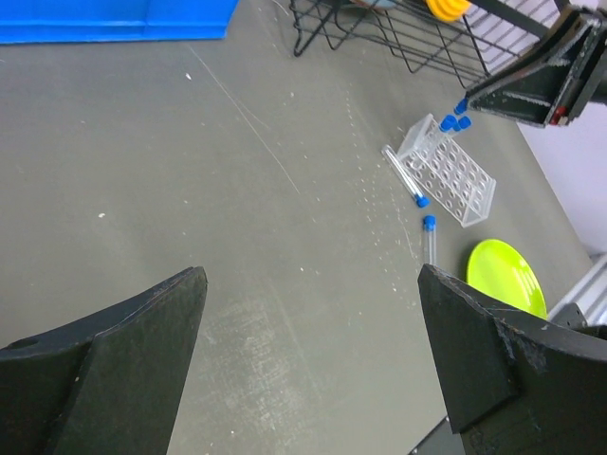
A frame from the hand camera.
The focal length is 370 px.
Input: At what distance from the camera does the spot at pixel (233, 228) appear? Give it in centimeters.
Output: 32.0
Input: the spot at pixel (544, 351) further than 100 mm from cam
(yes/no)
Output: no
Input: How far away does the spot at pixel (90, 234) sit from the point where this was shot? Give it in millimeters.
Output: 262
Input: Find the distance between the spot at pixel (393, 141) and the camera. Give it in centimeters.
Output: 47.2
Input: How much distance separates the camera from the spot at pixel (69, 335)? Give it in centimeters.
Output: 7.9
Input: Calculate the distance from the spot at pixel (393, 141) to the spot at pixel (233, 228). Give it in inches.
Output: 10.0
